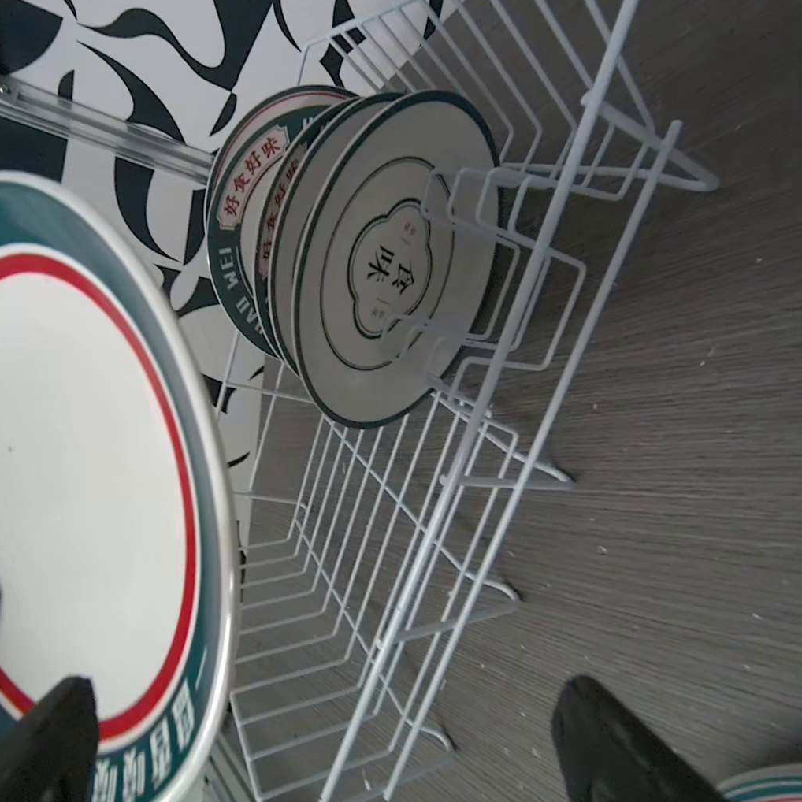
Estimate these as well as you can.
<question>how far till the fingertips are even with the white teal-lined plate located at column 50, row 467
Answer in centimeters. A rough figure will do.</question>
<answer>7 centimeters</answer>
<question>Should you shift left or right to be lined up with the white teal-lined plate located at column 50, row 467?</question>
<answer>Left</answer>
